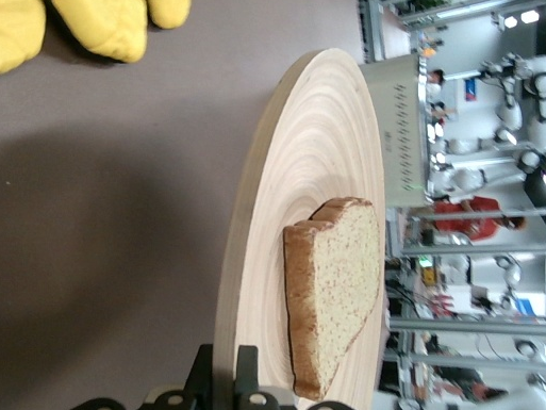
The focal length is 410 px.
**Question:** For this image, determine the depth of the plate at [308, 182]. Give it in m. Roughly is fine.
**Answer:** 0.25

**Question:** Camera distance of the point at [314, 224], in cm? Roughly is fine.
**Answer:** 24

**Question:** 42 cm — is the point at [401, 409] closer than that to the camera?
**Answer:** no

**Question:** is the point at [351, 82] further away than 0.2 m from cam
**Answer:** yes

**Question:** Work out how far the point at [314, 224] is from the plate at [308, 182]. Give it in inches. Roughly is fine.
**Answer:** 1

